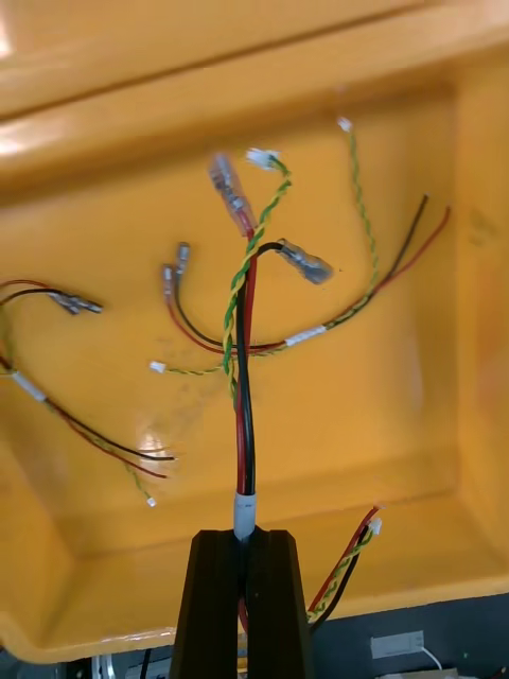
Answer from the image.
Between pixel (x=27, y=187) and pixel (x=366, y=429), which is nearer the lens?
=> Between pixel (x=366, y=429) and pixel (x=27, y=187), the one closer to the camera is pixel (x=27, y=187).
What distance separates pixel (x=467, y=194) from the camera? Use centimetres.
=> By my estimate, pixel (x=467, y=194) is 20.9 cm from the camera.
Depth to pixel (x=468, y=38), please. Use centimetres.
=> Pixel (x=468, y=38) is at a depth of 13.3 cm.
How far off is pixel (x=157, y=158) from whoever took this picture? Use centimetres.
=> The camera sees pixel (x=157, y=158) at a depth of 20.4 cm.
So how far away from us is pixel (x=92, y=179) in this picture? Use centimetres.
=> The distance between the camera and pixel (x=92, y=179) comes out to 20.7 cm.
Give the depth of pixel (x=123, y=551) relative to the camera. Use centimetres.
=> The distance from the camera to pixel (x=123, y=551) is 32.1 cm.
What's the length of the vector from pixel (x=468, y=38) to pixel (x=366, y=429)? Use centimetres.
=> A straight line from pixel (x=468, y=38) to pixel (x=366, y=429) would be 21.4 cm long.
